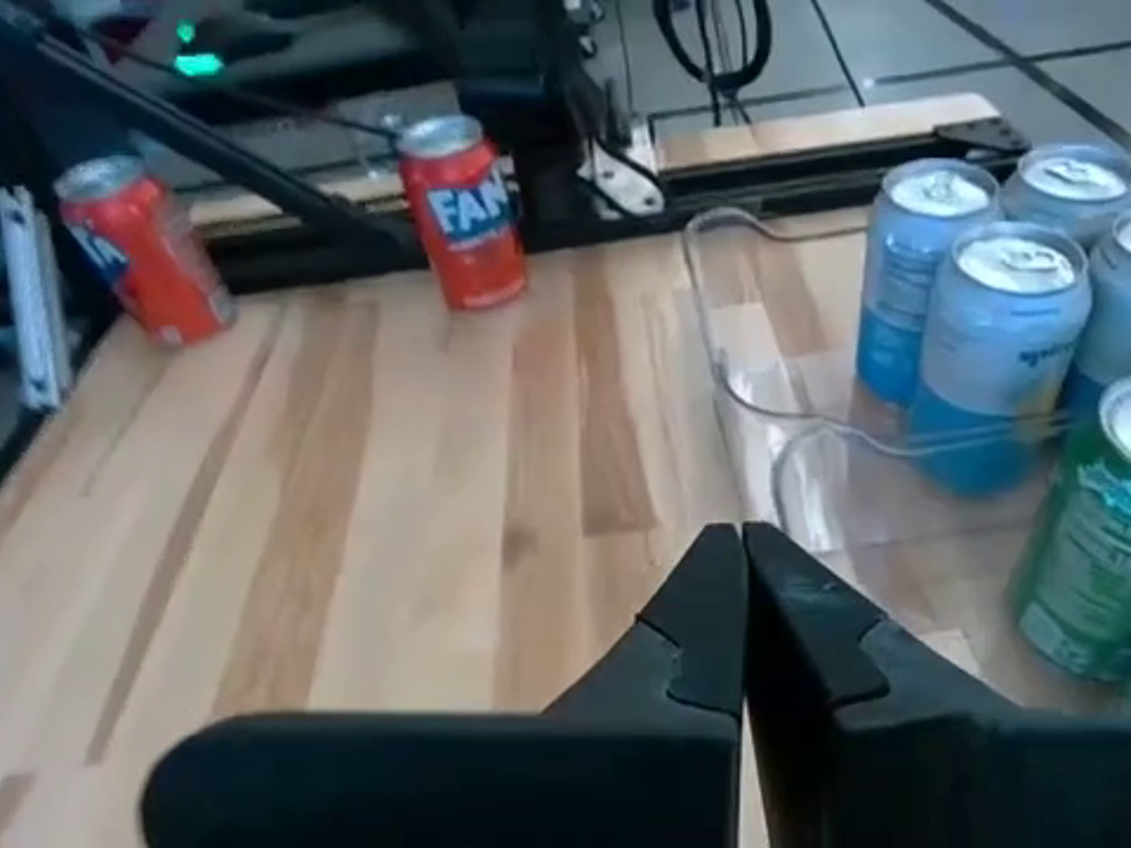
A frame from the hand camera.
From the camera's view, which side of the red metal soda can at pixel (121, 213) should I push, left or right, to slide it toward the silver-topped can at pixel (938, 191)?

Left.

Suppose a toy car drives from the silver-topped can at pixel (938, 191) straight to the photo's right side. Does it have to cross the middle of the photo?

No.

